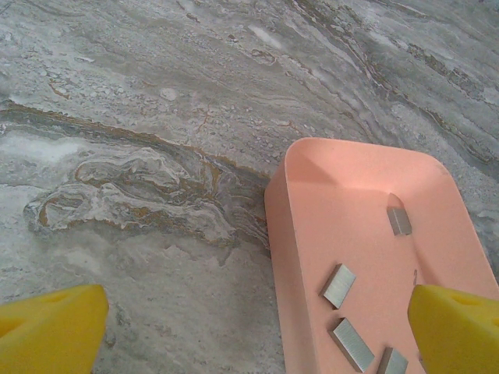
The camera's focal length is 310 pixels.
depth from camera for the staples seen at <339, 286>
7.2 in

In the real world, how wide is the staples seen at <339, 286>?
0.5 in

